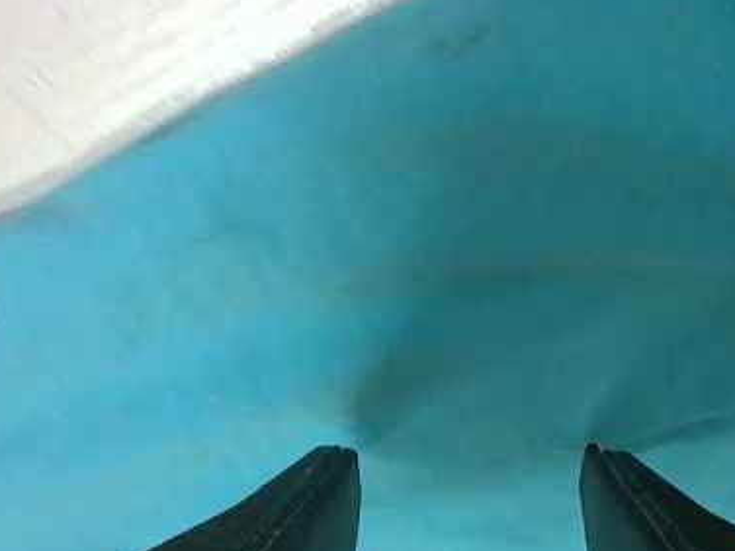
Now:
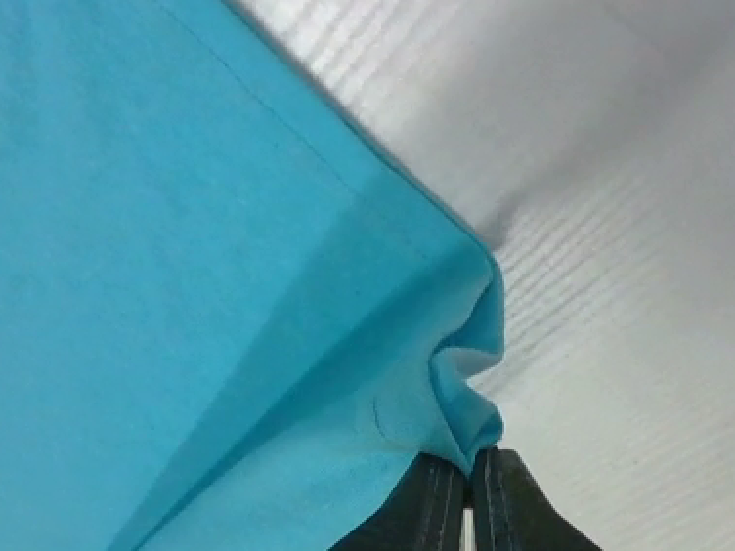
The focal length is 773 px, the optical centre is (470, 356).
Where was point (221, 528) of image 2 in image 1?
out of view
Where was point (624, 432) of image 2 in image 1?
out of view
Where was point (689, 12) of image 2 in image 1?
out of view
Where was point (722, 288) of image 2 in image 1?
out of view
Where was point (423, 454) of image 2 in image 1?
on the gripper
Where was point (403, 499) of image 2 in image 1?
on the gripper
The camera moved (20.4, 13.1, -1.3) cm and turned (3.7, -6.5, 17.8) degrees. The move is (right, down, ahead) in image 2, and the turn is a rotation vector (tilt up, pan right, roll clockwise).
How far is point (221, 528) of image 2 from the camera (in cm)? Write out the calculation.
Match in image 1: out of view, so can't triangulate
Depth by eye ~ 26.5 cm
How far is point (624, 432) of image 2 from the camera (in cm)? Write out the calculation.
Match in image 1: out of view, so can't triangulate
Depth by eye ~ 23.2 cm
